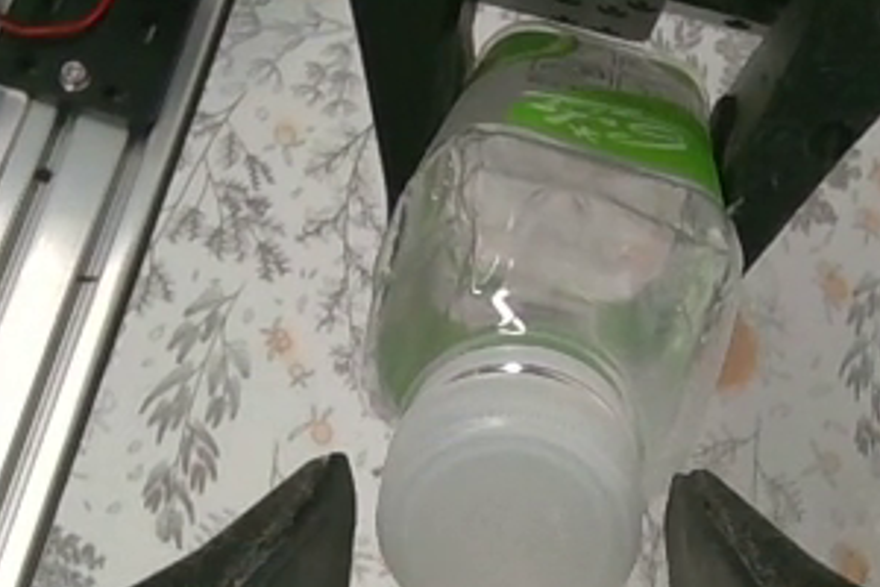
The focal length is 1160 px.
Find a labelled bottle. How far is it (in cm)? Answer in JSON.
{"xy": [561, 253], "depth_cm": 17.1}
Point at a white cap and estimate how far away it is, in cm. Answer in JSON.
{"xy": [508, 509], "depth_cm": 13.6}
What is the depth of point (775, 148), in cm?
20.2
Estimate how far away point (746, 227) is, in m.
0.22
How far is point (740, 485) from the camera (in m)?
0.52
